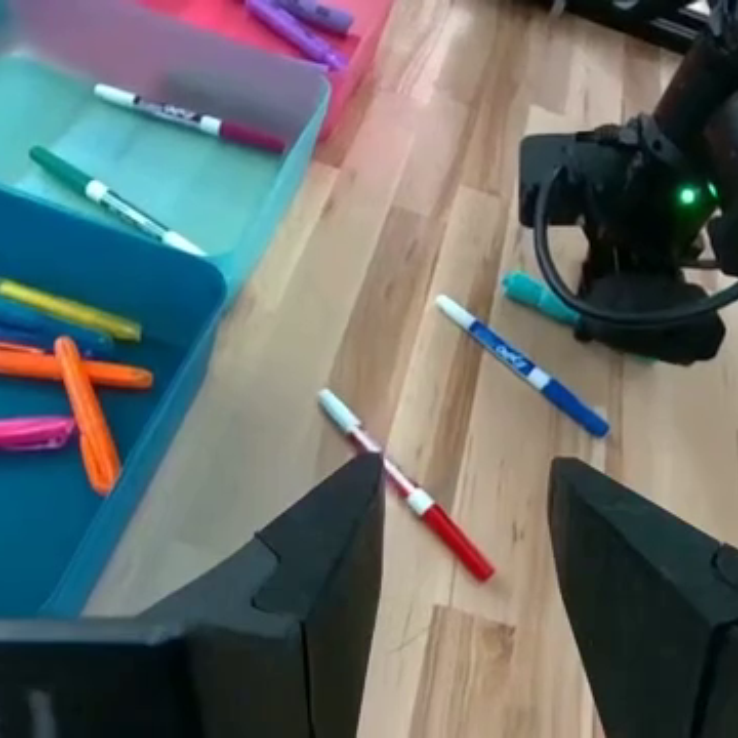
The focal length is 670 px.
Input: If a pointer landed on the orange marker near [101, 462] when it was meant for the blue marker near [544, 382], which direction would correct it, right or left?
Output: Right
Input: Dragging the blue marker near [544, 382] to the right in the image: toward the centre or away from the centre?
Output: Away from the centre
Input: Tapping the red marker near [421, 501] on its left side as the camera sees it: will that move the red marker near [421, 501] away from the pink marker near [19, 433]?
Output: Yes
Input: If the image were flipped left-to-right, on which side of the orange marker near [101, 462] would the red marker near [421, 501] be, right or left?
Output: Left
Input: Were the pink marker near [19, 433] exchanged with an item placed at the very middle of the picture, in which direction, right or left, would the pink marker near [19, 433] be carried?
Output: Right
